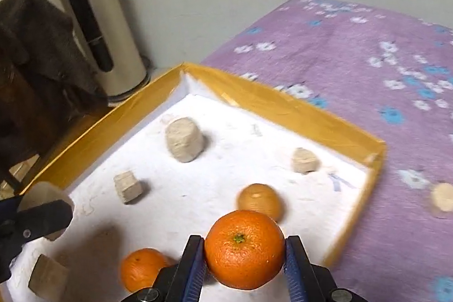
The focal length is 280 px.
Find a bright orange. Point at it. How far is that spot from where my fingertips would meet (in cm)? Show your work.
Where the fingertips would meet: at (243, 247), depth: about 12.9 cm
Bright orange: at (244, 245), depth: about 10.4 cm
Forward = object depth - fingertip depth = 10.4 - 12.9 = -2.5 cm
Right of the fingertips: about 0.0 cm
Down from the fingertips: about -0.8 cm
Straight-line distance = sqrt(forward^2 + right^2 + down^2) = sqrt((-2.5)^2 + 0.0^2 + (-0.8)^2) = 2.6 cm
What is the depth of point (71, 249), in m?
0.203
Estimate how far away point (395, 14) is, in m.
0.428
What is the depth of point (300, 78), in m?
0.316
